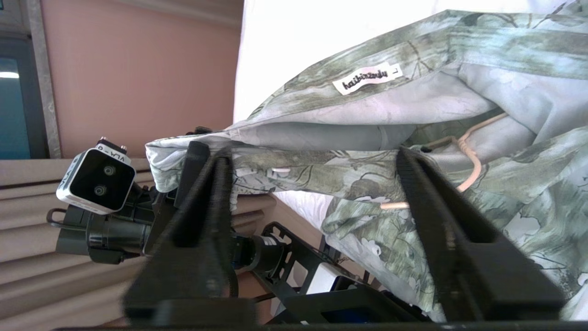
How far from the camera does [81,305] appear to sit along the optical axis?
57.33 inches

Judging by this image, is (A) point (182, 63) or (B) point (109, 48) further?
(A) point (182, 63)

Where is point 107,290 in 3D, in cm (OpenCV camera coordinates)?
(-97.9, 65.6, 153.6)

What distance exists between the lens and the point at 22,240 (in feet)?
4.145

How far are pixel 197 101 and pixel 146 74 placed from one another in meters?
0.274

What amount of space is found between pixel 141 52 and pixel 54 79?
36.1cm

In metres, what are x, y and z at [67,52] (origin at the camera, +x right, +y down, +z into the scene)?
(-0.938, -0.464, 1.219)

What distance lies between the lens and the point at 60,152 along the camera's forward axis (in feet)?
4.333

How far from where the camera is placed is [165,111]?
1.516 metres

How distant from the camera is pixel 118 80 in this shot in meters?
1.356

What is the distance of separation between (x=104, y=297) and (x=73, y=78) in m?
1.079

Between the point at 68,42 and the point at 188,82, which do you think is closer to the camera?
the point at 68,42

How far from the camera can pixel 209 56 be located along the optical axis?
5.105ft

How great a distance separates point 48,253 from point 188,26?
124.9cm

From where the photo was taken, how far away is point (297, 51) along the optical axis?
652mm

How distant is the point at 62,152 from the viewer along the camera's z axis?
1323 millimetres

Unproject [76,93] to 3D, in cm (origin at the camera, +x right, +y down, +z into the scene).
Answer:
(-94.8, -30.9, 128.2)

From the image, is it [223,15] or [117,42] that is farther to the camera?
[223,15]

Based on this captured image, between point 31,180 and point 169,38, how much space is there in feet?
2.831

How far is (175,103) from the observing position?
153.3cm

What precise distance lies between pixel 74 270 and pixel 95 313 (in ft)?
0.843
